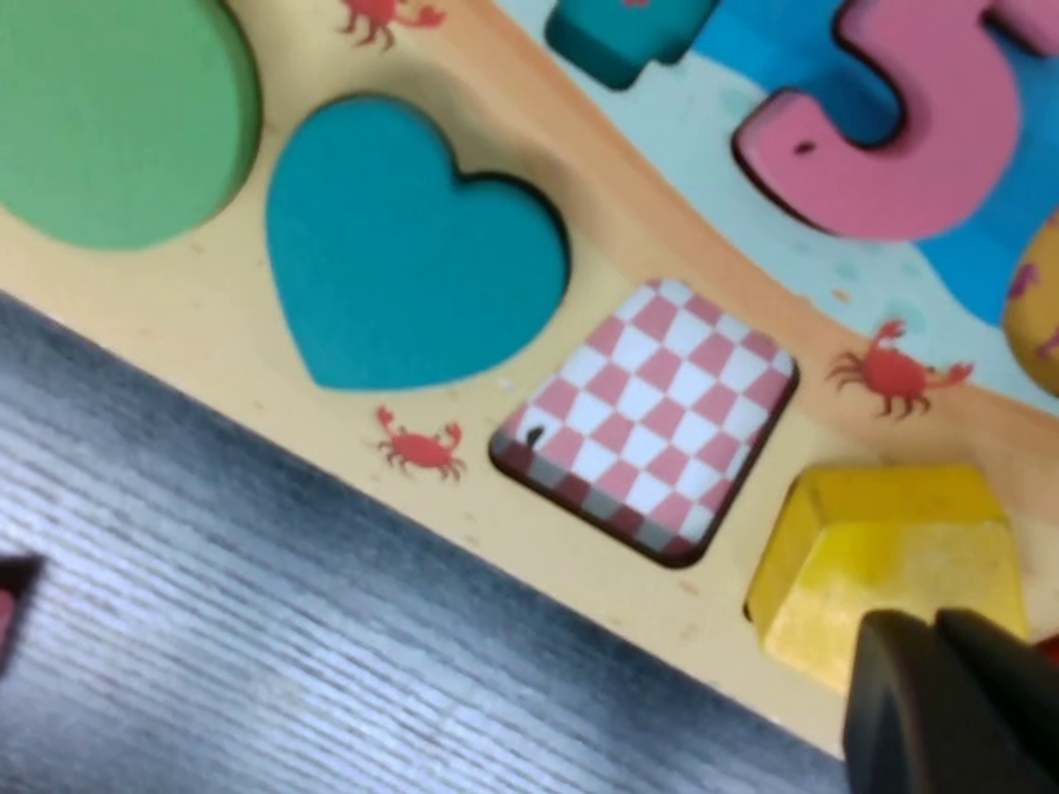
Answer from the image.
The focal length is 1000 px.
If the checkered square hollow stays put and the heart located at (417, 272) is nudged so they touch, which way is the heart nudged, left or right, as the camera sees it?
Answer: right
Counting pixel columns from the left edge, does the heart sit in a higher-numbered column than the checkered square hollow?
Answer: no
